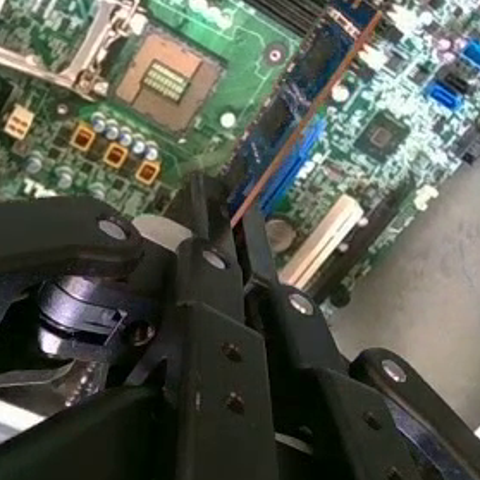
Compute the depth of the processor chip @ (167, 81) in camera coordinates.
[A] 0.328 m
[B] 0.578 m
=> [A] 0.328 m
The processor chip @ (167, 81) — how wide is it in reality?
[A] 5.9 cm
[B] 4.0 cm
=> [B] 4.0 cm
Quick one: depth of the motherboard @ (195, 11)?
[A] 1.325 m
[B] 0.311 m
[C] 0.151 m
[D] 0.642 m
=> [B] 0.311 m
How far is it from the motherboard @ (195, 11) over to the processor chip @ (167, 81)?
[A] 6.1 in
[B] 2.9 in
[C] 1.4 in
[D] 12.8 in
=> [C] 1.4 in
